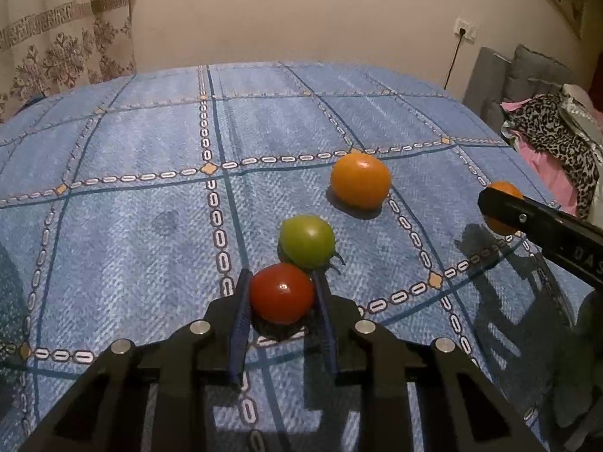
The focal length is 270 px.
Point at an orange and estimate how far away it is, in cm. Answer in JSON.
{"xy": [360, 181], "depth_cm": 16.3}
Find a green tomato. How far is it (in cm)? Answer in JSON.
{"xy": [305, 237], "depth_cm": 13.4}
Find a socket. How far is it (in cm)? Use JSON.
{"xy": [471, 27], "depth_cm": 85.6}
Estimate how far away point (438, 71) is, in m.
1.062
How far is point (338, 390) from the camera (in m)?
0.101
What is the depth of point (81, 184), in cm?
16.4
